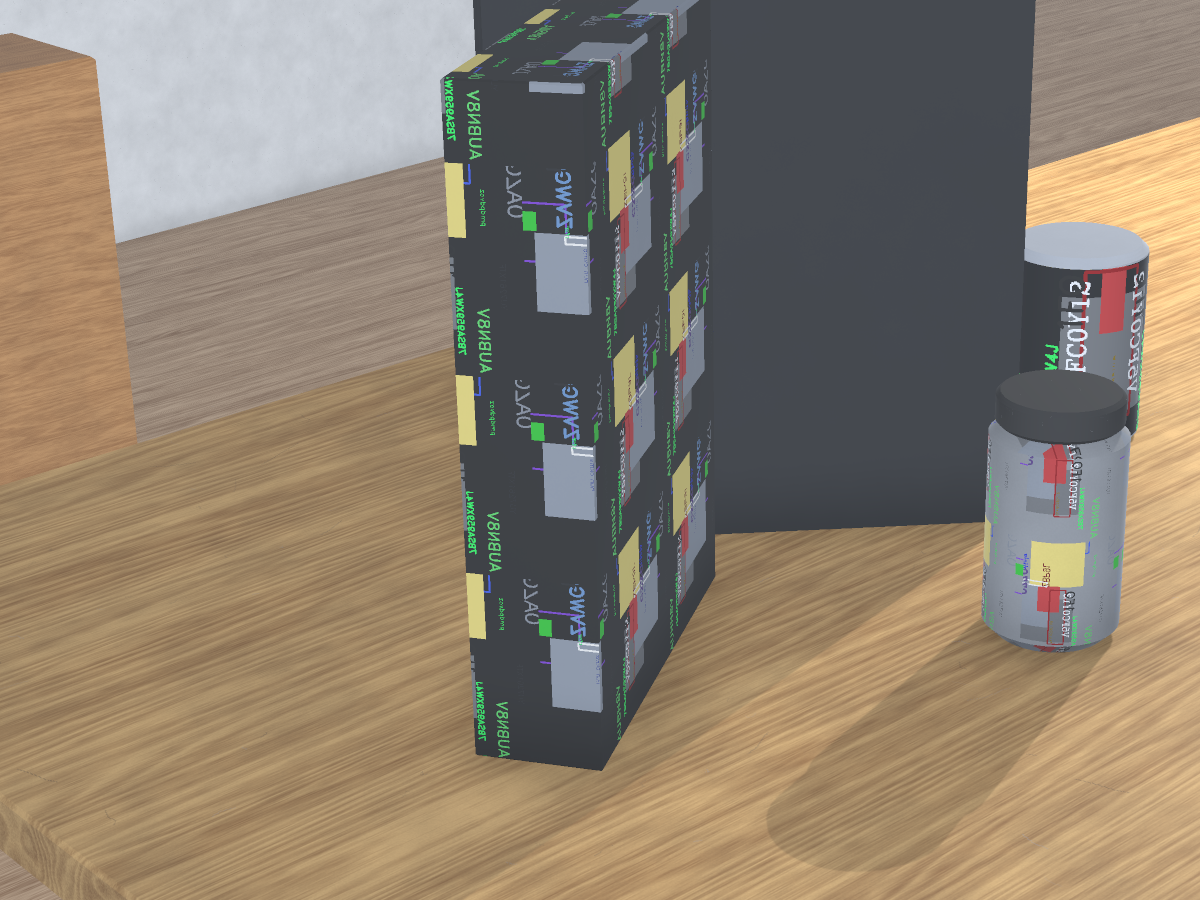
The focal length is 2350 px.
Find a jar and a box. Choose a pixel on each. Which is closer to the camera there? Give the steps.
Jar: at (1055, 510), depth ≈ 102.5 cm
Box: at (582, 363), depth ≈ 90.2 cm
Depths: 90.2 < 102.5
Closer to the camera: box
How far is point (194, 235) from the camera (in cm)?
410.2
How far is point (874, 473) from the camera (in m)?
1.178
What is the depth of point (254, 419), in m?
1.350
